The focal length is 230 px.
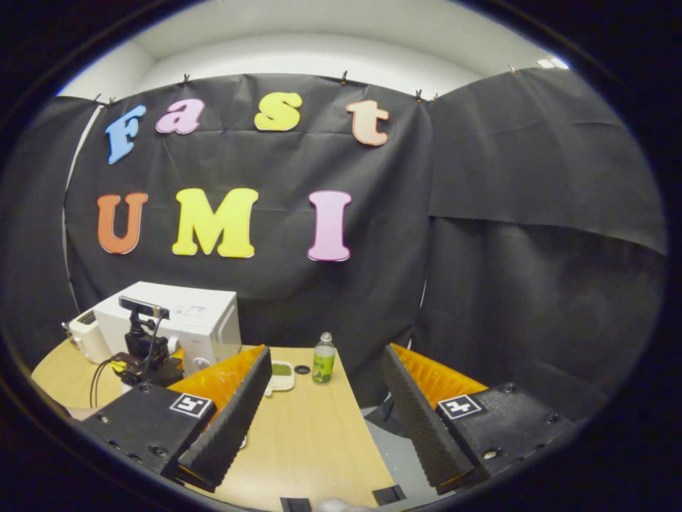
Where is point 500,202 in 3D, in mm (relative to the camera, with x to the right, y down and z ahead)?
(527, -201, 589)

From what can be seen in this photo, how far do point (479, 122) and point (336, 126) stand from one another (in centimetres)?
60.7

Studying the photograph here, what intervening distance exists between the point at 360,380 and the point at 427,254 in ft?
2.646

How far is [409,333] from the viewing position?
1.022 meters

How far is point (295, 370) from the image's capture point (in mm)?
641

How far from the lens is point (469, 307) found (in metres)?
0.706

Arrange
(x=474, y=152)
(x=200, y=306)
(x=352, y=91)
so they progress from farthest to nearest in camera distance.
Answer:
1. (x=352, y=91)
2. (x=474, y=152)
3. (x=200, y=306)

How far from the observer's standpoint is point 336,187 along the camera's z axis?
87.2 centimetres

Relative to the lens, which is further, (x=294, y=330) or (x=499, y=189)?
(x=294, y=330)

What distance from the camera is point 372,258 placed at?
0.935 metres

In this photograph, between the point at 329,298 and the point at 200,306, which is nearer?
the point at 200,306

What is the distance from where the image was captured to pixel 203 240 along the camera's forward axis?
2.626ft

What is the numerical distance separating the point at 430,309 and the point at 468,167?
68.5cm

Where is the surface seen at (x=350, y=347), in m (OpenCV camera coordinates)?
(0.051, 0.482, 0.980)

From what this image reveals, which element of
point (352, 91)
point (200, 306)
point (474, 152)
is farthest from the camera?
point (352, 91)

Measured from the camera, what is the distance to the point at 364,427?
1.314ft

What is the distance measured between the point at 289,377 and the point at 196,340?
1.047ft

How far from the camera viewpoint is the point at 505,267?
578 millimetres

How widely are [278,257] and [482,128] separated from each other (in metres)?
1.011

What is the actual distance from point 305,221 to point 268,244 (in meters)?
0.178

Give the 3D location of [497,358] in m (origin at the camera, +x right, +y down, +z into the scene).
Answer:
(0.531, 0.376, 0.543)

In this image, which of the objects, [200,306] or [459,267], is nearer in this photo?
[200,306]

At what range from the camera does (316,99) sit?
0.785m
